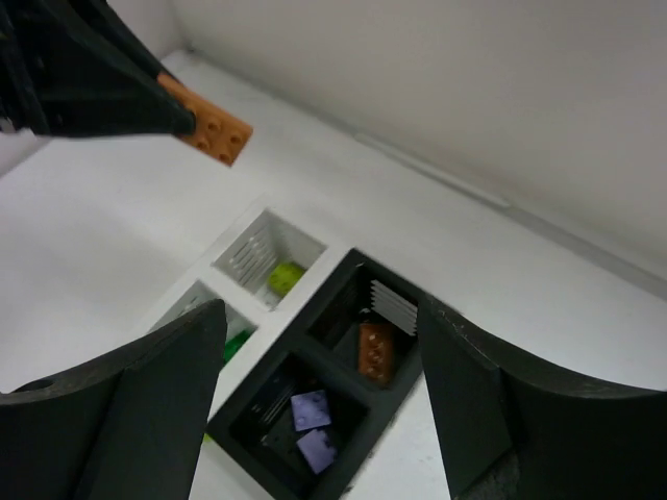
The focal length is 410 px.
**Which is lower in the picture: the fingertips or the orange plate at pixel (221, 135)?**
the fingertips

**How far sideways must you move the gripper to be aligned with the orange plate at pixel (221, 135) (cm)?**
left 6.9

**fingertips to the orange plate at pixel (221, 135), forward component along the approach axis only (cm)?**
15.1

